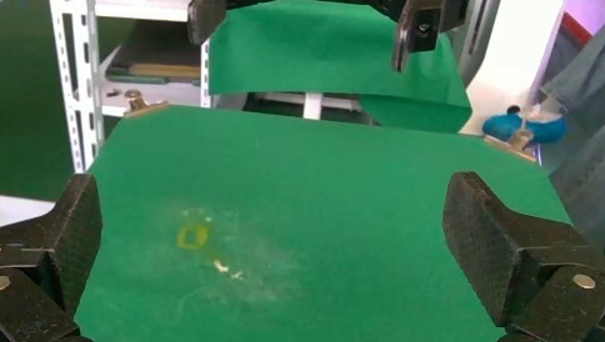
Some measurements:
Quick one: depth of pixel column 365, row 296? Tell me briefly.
About 55.2 centimeters from the camera.

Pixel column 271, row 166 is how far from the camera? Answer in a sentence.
It's roughly 70.8 centimeters from the lens.

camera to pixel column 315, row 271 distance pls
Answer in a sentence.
It's 56.8 centimeters away.

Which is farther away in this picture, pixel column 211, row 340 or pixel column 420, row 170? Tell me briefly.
Pixel column 420, row 170, I'd say.

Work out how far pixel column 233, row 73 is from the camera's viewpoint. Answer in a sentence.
It's 139.8 centimeters away.

